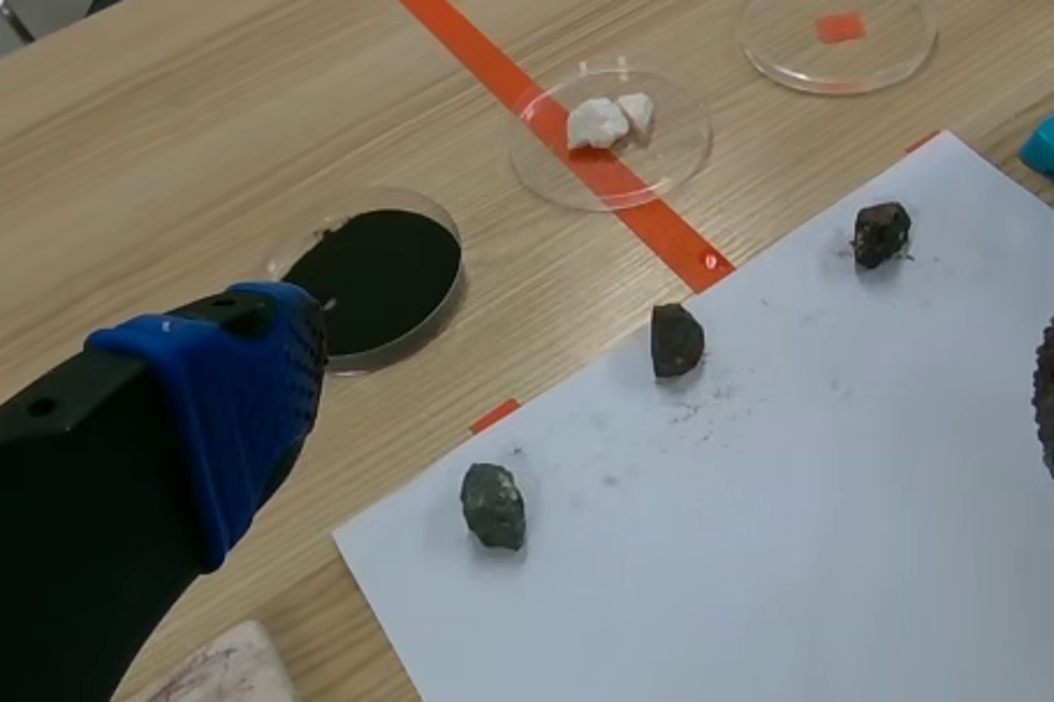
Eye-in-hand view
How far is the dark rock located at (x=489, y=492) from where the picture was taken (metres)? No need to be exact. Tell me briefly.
The distance from the camera to the dark rock located at (x=489, y=492) is 0.30 metres.

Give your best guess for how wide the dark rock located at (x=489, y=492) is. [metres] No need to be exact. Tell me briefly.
The true width of the dark rock located at (x=489, y=492) is 0.02 metres.

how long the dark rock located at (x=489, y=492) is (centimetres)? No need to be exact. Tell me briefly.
The estimated length of the dark rock located at (x=489, y=492) is 3 centimetres.

